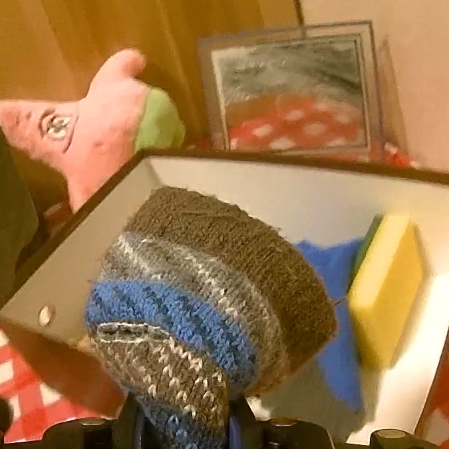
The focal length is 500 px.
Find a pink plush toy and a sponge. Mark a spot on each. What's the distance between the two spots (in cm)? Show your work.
Pink plush toy: at (88, 138), depth ≈ 56.4 cm
Sponge: at (387, 281), depth ≈ 35.8 cm
Offset across the image ≈ 31.7 cm
Depth offset = 56.4 − 35.8 = 20.6 cm
Total distance = √(offset across the image² + depth offset²) = √(31.7² + 20.6²) = 37.8 cm
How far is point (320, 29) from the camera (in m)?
0.506
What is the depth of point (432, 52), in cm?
43.8
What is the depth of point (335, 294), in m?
0.347
